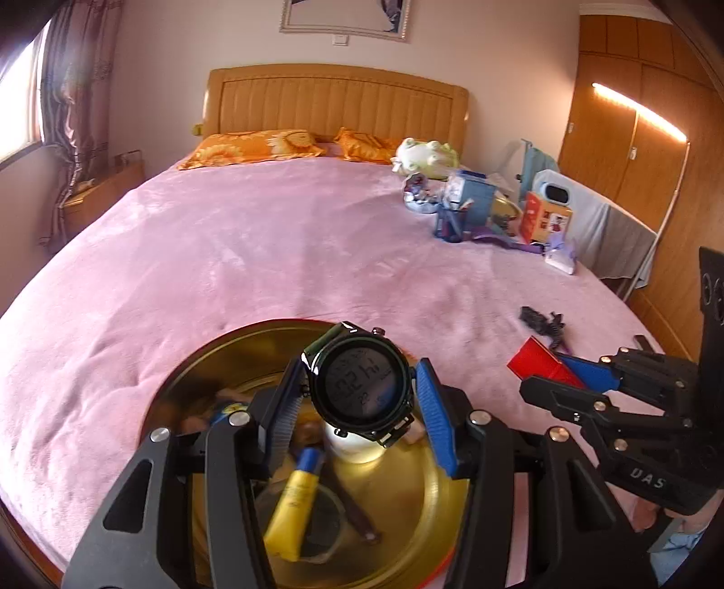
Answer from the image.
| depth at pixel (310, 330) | 279 millimeters |
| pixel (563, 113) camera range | 1509 millimeters |
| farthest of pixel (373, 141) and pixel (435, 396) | pixel (373, 141) |
